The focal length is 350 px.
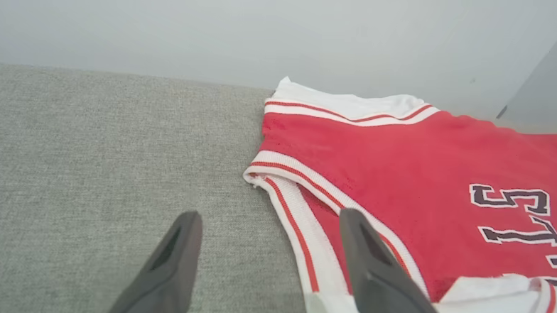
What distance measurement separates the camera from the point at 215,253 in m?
0.168

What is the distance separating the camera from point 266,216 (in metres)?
0.191

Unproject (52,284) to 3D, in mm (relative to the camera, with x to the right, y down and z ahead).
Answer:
(-95, 54, 143)

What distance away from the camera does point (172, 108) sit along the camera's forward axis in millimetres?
257

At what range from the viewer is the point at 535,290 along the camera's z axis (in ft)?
0.580

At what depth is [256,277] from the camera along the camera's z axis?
163 millimetres

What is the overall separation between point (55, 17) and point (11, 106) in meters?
0.243

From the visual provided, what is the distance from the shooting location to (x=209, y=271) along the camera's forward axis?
16.0 centimetres

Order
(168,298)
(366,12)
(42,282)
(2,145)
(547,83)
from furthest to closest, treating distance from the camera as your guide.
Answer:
(547,83), (366,12), (2,145), (42,282), (168,298)

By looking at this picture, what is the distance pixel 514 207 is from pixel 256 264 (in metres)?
0.189

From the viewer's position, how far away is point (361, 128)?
0.271 metres

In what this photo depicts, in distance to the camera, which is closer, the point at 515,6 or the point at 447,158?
the point at 447,158

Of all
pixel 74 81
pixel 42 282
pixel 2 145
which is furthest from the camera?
pixel 74 81

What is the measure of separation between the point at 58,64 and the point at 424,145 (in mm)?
445

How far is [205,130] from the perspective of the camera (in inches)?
9.42

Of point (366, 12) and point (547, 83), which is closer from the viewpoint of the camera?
point (366, 12)

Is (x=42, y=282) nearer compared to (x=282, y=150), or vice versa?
(x=42, y=282)

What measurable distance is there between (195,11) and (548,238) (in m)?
0.420

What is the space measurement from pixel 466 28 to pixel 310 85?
24.7 centimetres

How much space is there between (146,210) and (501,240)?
209 millimetres

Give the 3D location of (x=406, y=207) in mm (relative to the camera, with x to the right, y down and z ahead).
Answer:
(79, 31, 213)

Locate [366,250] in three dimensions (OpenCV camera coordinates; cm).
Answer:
(2.2, 2.3, 8.6)

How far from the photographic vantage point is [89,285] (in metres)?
0.146
